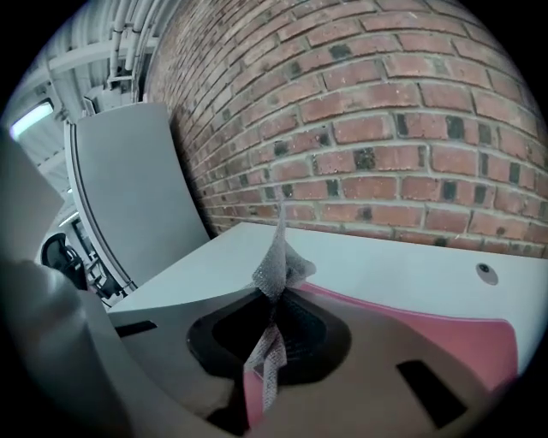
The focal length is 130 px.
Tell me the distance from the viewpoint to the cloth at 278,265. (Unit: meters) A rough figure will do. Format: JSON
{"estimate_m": 0.09}
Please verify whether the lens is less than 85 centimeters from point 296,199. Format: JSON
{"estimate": true}
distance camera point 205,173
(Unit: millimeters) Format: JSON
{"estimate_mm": 569}
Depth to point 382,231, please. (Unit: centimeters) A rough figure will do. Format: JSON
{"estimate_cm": 24}
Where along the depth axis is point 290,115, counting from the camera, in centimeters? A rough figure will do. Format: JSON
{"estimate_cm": 24}
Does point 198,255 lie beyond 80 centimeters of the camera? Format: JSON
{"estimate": false}
